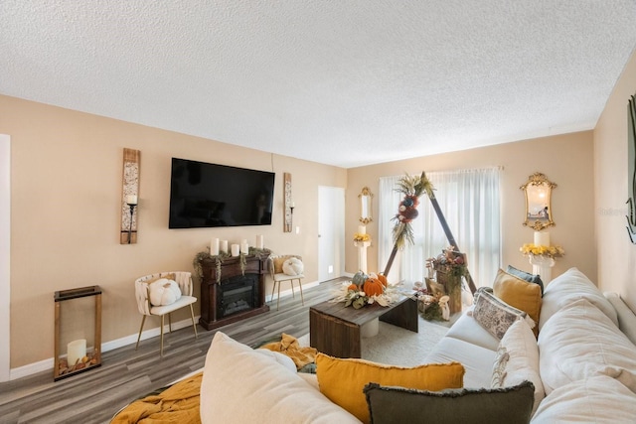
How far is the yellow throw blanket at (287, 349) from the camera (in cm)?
161.5
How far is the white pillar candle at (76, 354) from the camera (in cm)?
228.9
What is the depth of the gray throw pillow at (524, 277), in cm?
222.3
